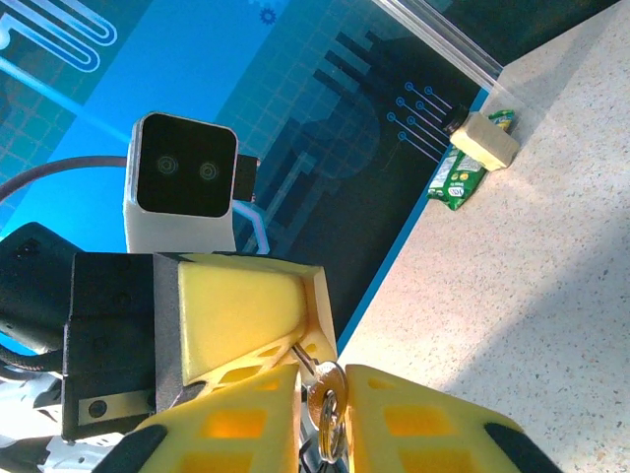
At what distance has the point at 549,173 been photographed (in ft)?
1.487

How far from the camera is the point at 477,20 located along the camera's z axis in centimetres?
70.7

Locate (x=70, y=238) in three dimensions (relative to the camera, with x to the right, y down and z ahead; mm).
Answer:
(-418, -3, 649)

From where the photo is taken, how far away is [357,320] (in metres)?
0.731

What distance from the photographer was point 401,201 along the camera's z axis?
780mm

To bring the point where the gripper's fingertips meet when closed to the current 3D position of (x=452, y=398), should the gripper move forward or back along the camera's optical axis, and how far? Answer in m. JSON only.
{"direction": "back", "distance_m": 0.021}

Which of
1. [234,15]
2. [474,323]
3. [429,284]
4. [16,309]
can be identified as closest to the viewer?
[16,309]

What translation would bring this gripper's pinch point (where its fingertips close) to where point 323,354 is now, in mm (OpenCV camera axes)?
(1, -2, 17)

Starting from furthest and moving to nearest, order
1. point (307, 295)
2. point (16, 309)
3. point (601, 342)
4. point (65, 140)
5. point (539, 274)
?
point (65, 140), point (539, 274), point (601, 342), point (16, 309), point (307, 295)

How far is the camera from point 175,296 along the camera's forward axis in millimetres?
110

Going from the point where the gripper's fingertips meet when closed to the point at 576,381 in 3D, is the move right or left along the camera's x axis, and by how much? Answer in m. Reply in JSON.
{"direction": "right", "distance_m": 0.199}

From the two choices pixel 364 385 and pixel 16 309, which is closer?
pixel 364 385

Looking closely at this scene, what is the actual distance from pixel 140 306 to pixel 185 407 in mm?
90

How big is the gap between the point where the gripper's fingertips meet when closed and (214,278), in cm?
4.0

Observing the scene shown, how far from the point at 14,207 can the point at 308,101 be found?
1.763 ft

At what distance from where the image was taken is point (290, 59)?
719 mm

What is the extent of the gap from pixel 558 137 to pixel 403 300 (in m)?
0.304

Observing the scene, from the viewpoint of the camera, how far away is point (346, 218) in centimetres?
75.7

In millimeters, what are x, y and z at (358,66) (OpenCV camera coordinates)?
(82, -338, 747)

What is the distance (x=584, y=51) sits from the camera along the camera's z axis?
1.735 feet

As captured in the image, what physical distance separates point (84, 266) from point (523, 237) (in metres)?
0.435

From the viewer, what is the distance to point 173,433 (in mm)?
62

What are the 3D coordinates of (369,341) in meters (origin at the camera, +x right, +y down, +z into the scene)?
(0.086, 0.163, 0.621)

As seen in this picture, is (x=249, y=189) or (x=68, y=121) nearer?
(x=249, y=189)

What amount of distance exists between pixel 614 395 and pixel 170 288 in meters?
0.309

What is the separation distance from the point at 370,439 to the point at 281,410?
0.056 ft

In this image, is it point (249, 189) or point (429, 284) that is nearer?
point (249, 189)
